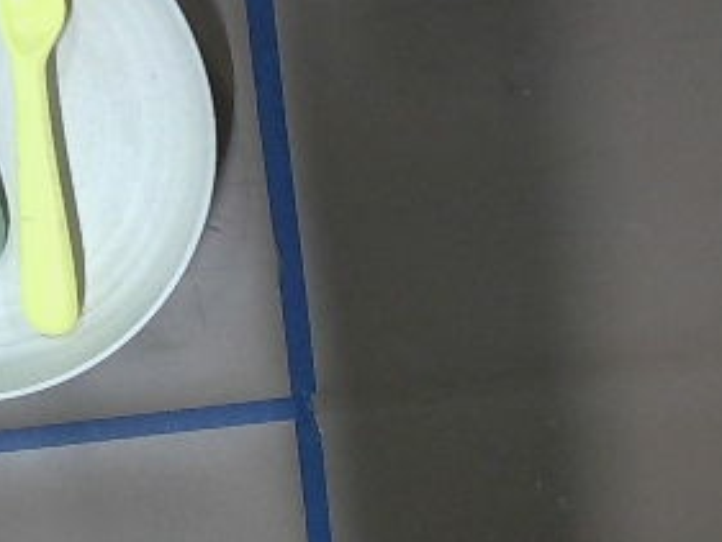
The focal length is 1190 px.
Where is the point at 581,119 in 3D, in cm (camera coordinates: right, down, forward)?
(8.1, -5.6, 45.0)

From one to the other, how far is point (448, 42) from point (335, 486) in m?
0.185

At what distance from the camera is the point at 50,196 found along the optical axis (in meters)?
0.428

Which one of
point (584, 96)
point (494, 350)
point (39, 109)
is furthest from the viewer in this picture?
point (494, 350)

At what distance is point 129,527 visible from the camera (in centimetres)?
48.9

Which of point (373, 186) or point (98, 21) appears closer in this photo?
point (98, 21)

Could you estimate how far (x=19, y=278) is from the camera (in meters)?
0.449

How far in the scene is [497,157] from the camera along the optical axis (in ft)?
1.480

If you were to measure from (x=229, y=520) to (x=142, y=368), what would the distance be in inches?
3.00

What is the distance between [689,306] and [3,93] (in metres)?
0.275

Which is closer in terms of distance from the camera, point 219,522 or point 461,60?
point 461,60

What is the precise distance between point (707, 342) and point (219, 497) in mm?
204

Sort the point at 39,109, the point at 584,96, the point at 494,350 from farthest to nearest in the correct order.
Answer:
the point at 494,350 → the point at 584,96 → the point at 39,109

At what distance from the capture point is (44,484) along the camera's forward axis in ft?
1.573

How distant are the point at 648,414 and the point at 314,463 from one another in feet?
0.444

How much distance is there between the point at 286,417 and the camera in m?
0.478

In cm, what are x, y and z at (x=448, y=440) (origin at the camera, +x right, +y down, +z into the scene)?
(3.5, 6.9, 48.8)

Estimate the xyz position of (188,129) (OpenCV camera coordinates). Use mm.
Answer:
(-63, -52, 433)

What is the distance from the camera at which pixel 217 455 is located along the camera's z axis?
482mm

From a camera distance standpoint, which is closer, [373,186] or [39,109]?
[39,109]

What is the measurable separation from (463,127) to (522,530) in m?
0.174

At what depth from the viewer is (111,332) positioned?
17.48 inches

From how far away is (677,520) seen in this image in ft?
1.670
